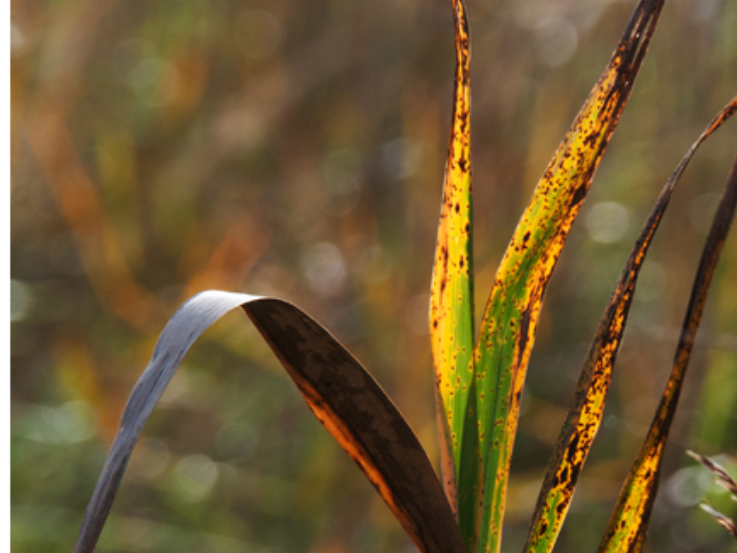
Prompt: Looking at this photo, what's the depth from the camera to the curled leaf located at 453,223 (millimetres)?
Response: 459

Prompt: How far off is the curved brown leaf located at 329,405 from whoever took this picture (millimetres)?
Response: 431

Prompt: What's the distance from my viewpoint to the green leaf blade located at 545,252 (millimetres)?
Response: 452

